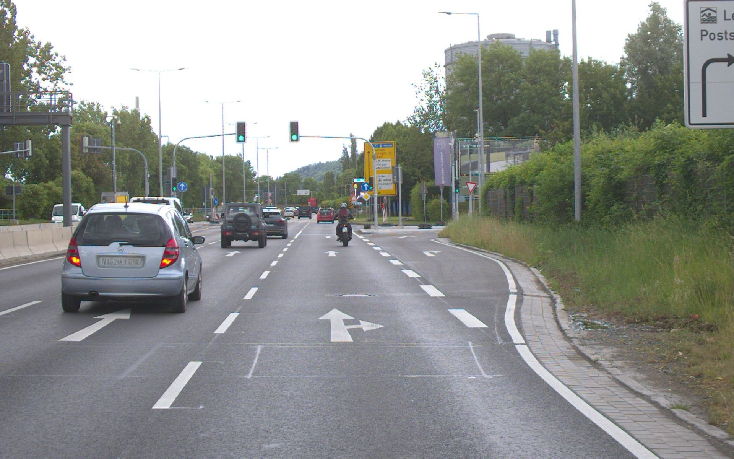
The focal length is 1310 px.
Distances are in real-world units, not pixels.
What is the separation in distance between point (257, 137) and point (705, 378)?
6919 cm

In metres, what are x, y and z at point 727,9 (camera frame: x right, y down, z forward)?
(4.83, -2.85, 17.45)

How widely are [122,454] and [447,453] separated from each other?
79.3 inches

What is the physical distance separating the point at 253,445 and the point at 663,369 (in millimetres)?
5357

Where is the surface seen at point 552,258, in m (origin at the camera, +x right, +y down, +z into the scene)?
(4.78, 0.85, 33.26)

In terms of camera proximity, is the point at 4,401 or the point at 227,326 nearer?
the point at 4,401

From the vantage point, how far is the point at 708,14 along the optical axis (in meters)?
17.4

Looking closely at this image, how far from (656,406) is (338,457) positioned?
10.9ft

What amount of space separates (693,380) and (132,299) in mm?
8630

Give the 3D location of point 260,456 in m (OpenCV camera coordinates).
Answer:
(-0.64, 1.41, 8.03)

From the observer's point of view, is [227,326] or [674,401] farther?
[227,326]

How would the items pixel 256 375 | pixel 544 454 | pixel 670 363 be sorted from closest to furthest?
1. pixel 544 454
2. pixel 256 375
3. pixel 670 363

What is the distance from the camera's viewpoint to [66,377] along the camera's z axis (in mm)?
11838

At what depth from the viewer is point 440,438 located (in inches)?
339

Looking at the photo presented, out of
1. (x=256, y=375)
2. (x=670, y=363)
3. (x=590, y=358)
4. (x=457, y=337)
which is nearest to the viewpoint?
(x=256, y=375)

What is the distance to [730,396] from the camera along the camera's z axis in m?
10.3

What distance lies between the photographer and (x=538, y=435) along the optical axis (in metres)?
8.76

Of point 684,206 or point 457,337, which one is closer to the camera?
point 457,337

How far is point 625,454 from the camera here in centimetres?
810

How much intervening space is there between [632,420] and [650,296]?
10.6 m

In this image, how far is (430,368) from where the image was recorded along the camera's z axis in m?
12.7

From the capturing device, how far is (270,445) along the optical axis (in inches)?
328

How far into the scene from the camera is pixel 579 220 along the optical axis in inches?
1524
